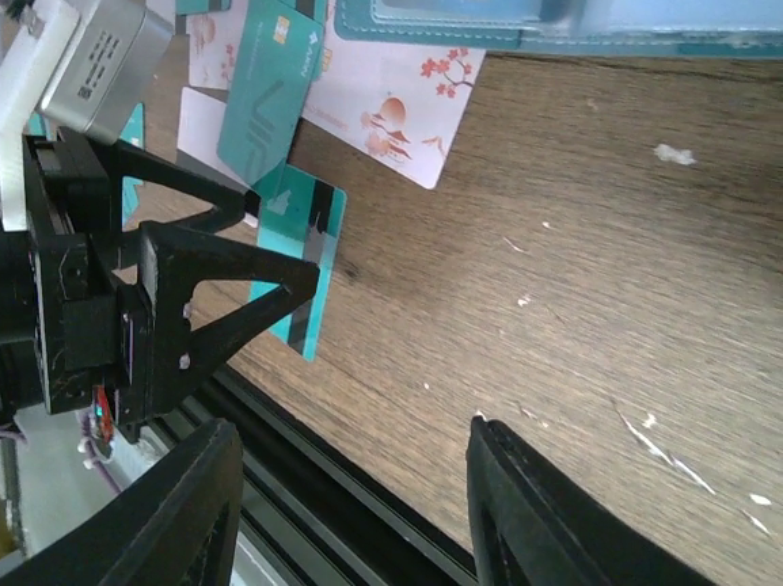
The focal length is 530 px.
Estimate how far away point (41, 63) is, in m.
0.145
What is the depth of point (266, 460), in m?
0.296
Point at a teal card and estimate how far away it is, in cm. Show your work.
Location: (281, 42)
Edge pixels: (249, 184), (289, 7)
Apparent span = sqrt((289 - 249)^2 + (184 - 7)^2) = 181 px
Physical span: about 8.5 cm
Depth = focal length * physical span / apparent span = 530 * 8.5 / 181 = 24.9 cm
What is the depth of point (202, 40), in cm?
27.9
